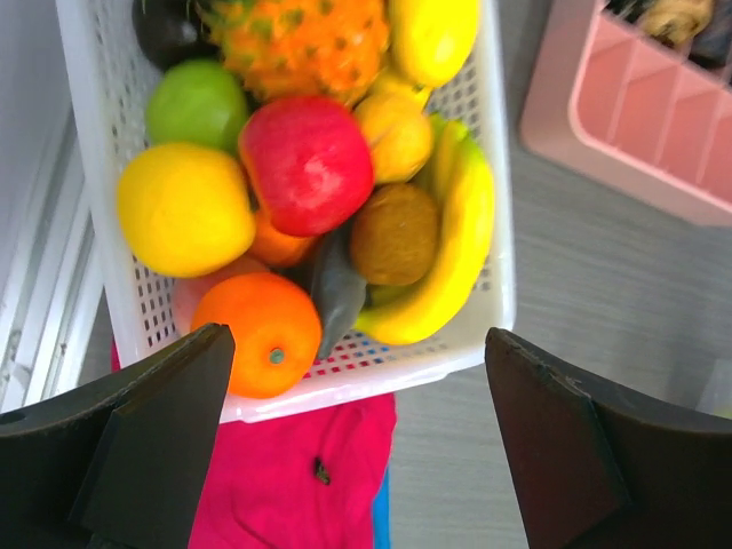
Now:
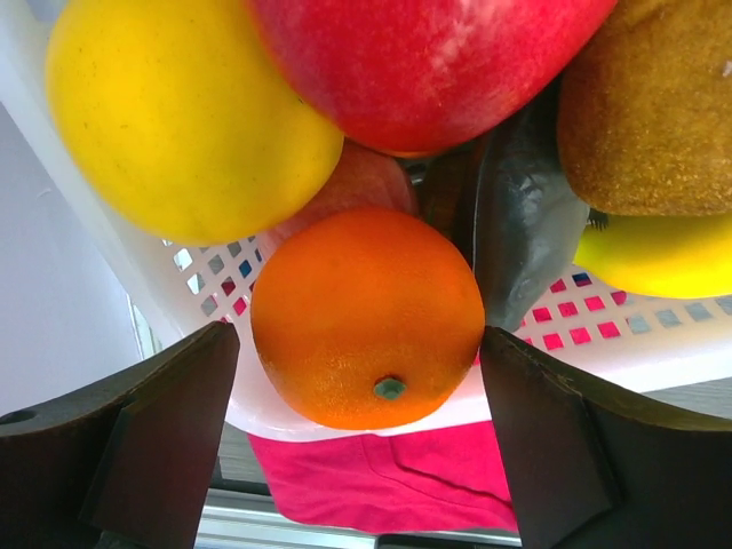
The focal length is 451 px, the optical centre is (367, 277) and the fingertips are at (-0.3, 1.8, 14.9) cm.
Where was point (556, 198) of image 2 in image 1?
[350, 279]
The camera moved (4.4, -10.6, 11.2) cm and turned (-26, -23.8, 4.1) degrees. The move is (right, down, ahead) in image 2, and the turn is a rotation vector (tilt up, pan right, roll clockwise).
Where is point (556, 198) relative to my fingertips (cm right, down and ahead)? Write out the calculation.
In image 1: (350, 279)
Lens distortion: small
With the camera's turn undone = (350, 279) rotated by (26, 23.8, -4.1) degrees = (551, 41)
Parallax in y = 41 - 198 = -157 px
Pixels from centre = 41 - 277 = -236 px
Depth = (focal length * move down - pixels from centre * move ahead) / parallax = (451 * (-10.6) - (-236) * 11.2) / (-157) = (-4780.6 - (-2643.2)) / (-157) = -2137.4 / (-157) = 13.6 cm
Right of the camera = (x - centre x) * depth / focal length = (556 - 367) * 13.6 / 451 = 5.7 cm
Down from the camera = (y - centre y) * depth / focal length = (198 - 277) * 13.6 / 451 = -2.4 cm
Offset = (right, down, depth) - fingertips = (5.7, -2.4, 13.6) - (-0.3, 1.8, 14.9) = (6.0, -4.2, -1.3) cm
Between the fingers? no
